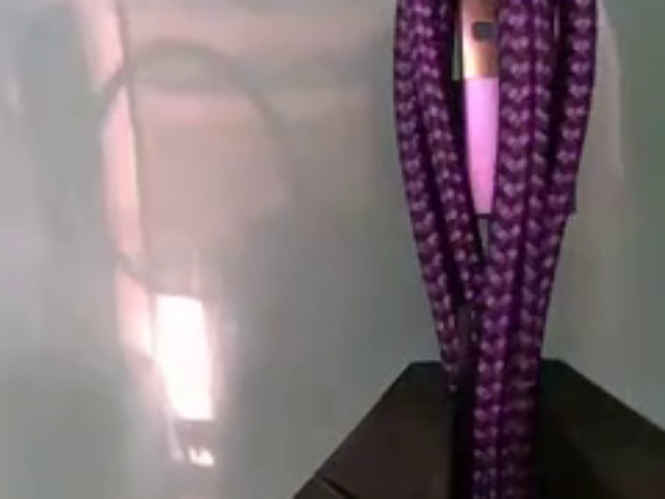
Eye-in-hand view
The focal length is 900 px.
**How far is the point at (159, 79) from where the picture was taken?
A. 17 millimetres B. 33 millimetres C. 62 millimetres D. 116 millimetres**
D

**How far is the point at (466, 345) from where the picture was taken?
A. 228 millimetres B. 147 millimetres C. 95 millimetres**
C

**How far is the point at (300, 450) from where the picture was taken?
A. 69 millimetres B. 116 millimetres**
B

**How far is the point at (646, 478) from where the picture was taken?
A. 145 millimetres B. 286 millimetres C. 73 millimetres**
C

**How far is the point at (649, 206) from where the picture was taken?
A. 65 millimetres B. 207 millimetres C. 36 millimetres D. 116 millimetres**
D

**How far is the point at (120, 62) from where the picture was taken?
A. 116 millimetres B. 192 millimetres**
A

